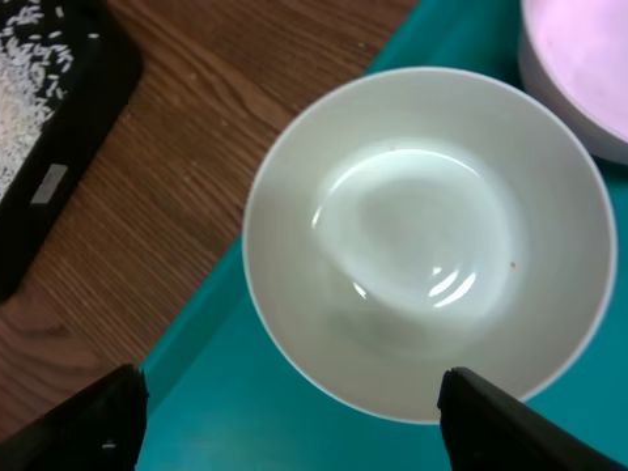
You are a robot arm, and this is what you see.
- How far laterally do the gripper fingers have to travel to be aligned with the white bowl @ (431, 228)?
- 2.2 in right.
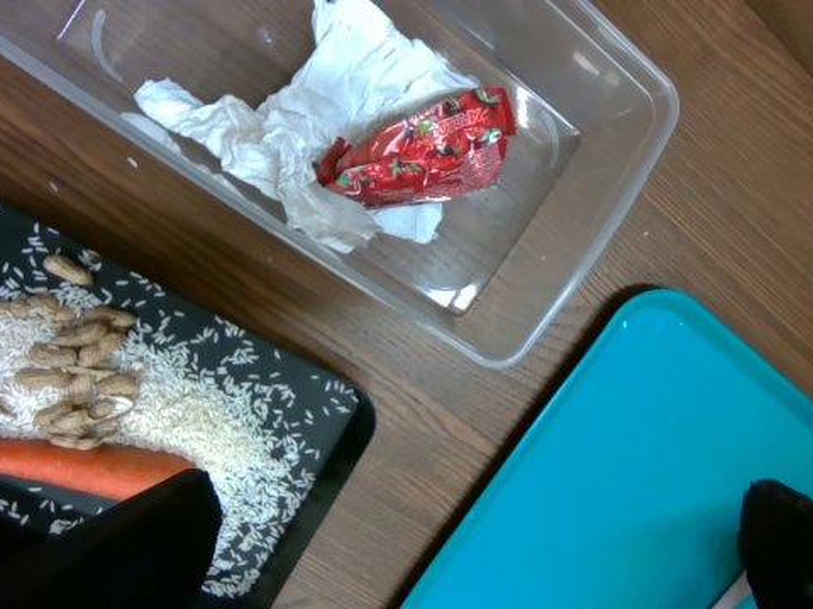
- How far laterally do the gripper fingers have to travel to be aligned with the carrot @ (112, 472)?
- 8.6 in left.
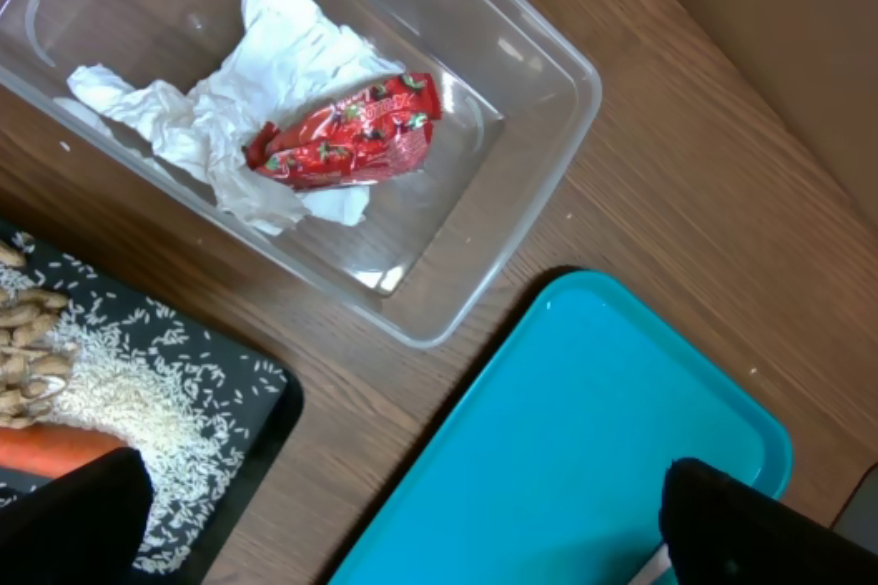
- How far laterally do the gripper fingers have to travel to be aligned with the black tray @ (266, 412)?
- 3.8 in left.
